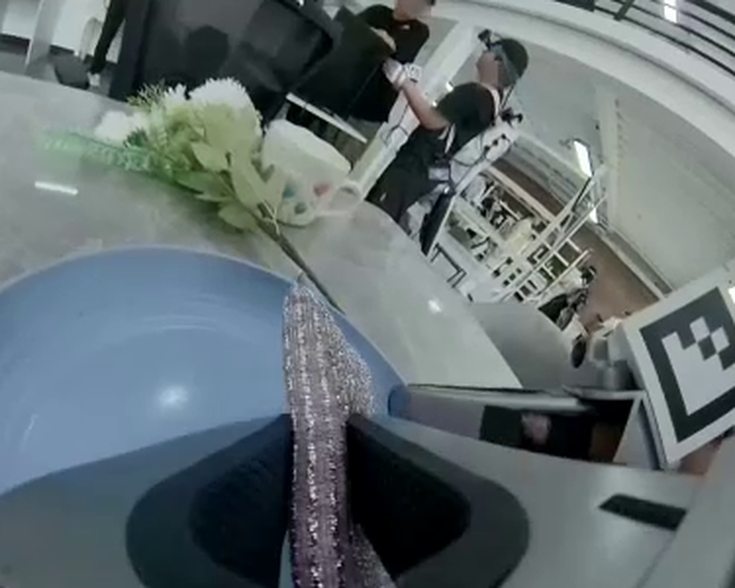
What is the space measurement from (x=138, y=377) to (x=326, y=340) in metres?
0.097

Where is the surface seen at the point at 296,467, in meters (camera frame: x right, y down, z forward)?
(-0.023, 0.061, 0.095)

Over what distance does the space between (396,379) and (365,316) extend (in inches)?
4.01

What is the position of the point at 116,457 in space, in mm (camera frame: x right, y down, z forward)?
(-101, 72, 89)

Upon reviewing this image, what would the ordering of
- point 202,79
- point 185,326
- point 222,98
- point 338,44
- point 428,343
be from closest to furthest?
1. point 185,326
2. point 222,98
3. point 428,343
4. point 202,79
5. point 338,44

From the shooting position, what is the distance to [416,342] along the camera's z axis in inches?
12.85

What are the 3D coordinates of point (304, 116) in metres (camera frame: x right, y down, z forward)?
(-0.300, -0.907, 1.326)

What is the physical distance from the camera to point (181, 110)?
0.210 meters

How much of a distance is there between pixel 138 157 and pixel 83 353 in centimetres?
17.4

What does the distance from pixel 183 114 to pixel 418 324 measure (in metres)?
0.337

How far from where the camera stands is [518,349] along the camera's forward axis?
59.5cm

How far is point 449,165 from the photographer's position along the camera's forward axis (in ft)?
4.364

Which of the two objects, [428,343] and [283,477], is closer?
[283,477]

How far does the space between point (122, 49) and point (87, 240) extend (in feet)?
1.820

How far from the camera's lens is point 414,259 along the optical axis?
0.520 meters

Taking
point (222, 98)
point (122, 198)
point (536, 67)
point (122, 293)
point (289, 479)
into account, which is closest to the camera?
point (289, 479)

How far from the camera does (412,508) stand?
0.076m

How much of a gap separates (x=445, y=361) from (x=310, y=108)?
53.49 inches

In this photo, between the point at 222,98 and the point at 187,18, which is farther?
the point at 187,18

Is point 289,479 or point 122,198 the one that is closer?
point 289,479

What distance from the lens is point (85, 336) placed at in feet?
0.333

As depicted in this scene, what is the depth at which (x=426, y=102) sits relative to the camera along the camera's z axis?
1.190 metres

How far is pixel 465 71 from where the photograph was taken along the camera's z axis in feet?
8.917
